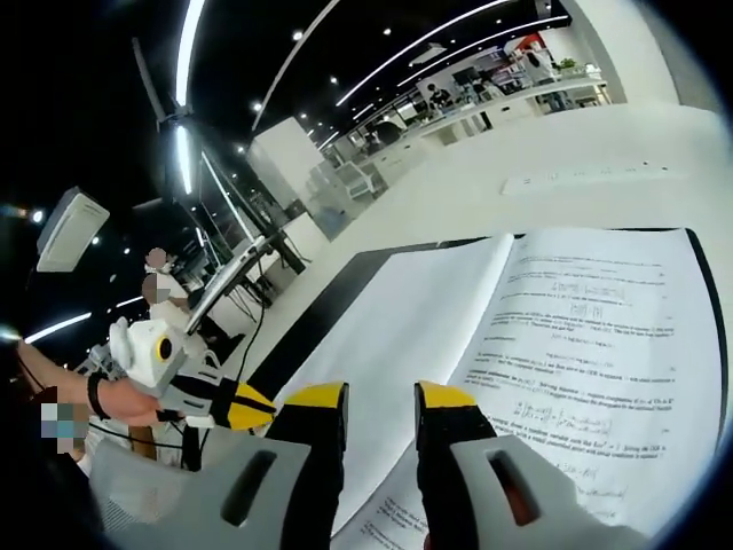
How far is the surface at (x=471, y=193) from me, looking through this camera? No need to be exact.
0.36m.
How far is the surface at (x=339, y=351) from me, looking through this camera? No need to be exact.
0.24m.
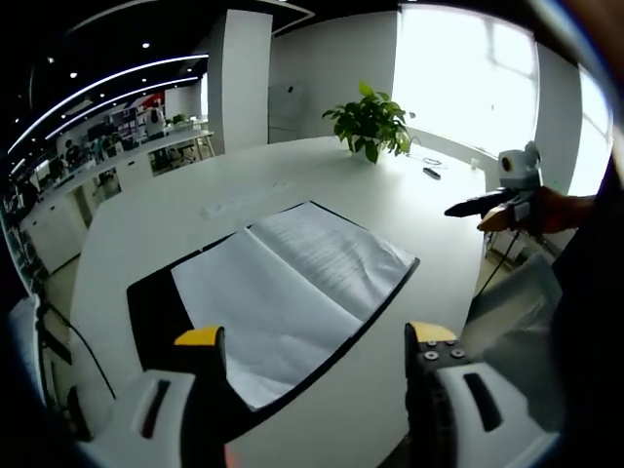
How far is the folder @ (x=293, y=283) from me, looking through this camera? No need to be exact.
0.31m.
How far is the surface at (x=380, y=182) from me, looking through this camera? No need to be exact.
0.70m.
